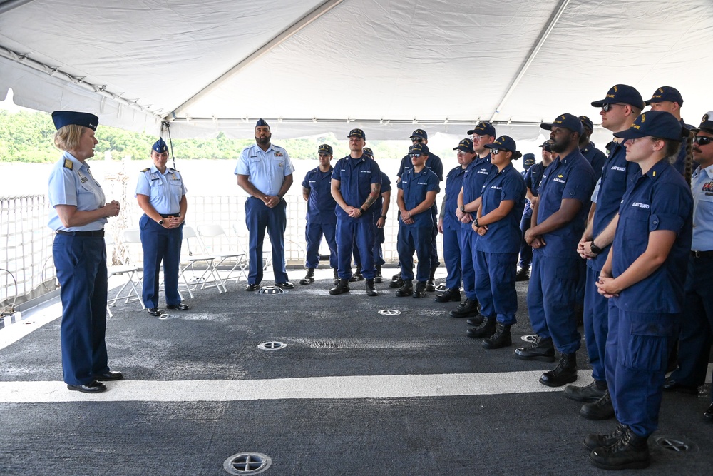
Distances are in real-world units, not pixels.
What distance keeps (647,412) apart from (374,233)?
4.65 meters

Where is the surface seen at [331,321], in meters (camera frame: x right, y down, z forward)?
(-0.25, 0.84, 5.36)

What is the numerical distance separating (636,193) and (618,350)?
0.76 metres

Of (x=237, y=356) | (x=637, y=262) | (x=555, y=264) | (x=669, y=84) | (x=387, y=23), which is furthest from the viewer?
(x=669, y=84)

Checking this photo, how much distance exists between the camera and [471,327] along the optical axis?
4965 mm

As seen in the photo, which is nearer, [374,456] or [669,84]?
[374,456]

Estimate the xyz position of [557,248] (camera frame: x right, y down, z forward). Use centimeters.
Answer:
(139, 7, 365)

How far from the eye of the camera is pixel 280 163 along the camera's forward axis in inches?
268

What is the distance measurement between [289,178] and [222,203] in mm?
2961

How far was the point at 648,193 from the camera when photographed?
2457 millimetres

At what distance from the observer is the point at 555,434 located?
2848 millimetres

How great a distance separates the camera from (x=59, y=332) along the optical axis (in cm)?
511

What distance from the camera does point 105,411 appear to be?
10.5ft

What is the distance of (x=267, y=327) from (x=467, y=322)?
1.96m

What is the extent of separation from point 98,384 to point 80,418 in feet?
1.54

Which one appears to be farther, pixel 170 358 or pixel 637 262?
pixel 170 358

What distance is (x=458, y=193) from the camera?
19.3 ft

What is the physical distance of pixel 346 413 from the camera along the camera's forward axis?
124 inches

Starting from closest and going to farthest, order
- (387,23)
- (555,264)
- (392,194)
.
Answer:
1. (555,264)
2. (387,23)
3. (392,194)

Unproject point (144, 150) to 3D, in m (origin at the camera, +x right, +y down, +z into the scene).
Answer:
(-7.69, -3.18, 19.19)

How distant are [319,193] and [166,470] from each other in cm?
541

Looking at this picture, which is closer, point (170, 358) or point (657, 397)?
point (657, 397)

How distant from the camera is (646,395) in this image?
8.08 ft
